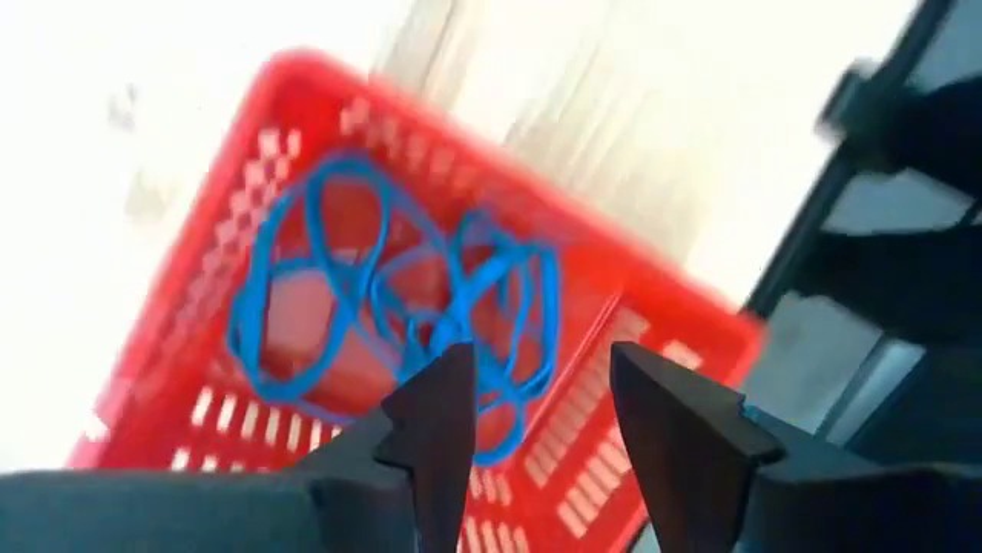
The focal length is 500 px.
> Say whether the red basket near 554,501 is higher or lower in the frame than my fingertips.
In the frame, the red basket near 554,501 appears lower than the fingertips.
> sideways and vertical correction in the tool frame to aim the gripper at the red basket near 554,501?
It's 1.2 cm to the right and 8.3 cm down.
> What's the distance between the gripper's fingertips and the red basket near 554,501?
That's about 9.7 cm.
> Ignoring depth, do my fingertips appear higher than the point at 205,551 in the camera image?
Yes.
